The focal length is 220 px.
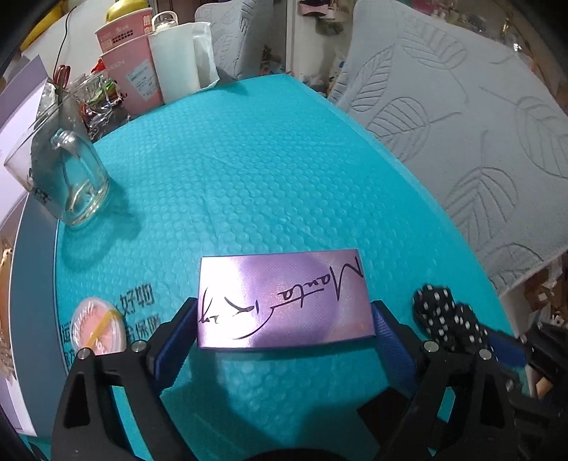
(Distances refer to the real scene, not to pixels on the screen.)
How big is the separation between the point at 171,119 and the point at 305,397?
287 mm

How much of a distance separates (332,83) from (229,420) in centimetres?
200.0

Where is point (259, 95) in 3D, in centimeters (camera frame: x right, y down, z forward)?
(-2.8, -17.5, 22.0)

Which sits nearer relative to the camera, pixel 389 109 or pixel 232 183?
pixel 232 183

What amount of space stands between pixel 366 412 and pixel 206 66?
0.378 m

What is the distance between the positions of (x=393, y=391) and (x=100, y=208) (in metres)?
0.267

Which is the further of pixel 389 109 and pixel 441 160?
pixel 389 109

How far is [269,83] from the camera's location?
0.774 feet

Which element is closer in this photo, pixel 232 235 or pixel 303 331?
pixel 303 331

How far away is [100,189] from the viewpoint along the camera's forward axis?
14.4cm

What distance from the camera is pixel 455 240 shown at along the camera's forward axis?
13.3 centimetres

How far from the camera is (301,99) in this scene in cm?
21.7

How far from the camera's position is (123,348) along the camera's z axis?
9.2 centimetres

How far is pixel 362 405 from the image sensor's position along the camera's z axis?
88 mm

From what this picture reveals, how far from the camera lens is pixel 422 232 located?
13.8 cm

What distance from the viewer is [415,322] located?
0.359 ft

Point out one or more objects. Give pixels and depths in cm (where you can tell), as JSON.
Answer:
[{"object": "flat purple box", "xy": [284, 301], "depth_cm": 10.2}, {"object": "white cup", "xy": [174, 60]}, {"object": "round pink compact", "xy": [97, 327]}, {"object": "grey leaf-patterned chair cover", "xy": [461, 141]}, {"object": "teal bubble mat", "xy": [248, 159], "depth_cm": 16.9}, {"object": "glass jug", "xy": [64, 177]}]

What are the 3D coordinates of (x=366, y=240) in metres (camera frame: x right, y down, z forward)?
(0.055, 0.000, 0.136)
